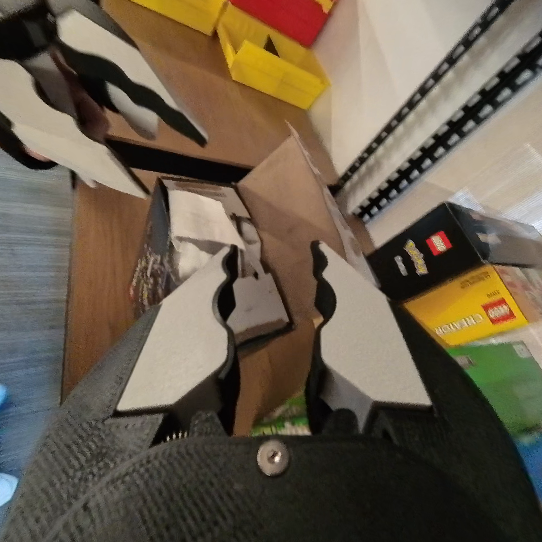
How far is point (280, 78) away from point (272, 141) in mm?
224

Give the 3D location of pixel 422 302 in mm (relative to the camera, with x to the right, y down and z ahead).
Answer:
(177, 36, 310)

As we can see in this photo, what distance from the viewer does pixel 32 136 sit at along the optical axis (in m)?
0.134

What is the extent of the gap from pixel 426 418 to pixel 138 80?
20.4 centimetres

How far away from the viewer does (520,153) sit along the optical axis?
440mm

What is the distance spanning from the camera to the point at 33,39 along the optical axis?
0.157m

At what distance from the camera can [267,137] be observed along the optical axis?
26.88 inches

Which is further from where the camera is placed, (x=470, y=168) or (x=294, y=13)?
(x=294, y=13)

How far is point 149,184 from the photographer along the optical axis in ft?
1.443

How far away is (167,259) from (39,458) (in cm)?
15.5

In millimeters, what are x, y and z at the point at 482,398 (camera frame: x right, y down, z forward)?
(50, 30, 63)

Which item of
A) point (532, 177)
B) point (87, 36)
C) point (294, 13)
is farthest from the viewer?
point (294, 13)

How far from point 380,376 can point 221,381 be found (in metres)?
0.041

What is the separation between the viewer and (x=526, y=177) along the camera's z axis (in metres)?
0.436

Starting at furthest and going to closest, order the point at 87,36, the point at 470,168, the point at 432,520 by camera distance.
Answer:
1. the point at 470,168
2. the point at 87,36
3. the point at 432,520

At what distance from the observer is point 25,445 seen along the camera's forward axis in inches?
41.54

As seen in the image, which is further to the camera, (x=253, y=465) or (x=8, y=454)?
(x=8, y=454)

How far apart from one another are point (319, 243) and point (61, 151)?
135 millimetres

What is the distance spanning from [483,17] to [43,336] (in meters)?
1.752

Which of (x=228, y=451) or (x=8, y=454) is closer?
(x=228, y=451)

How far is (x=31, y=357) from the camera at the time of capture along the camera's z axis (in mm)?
1188

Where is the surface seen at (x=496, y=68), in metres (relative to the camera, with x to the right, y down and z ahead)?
(0.397, -0.356, 0.462)

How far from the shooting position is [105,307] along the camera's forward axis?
0.322 meters
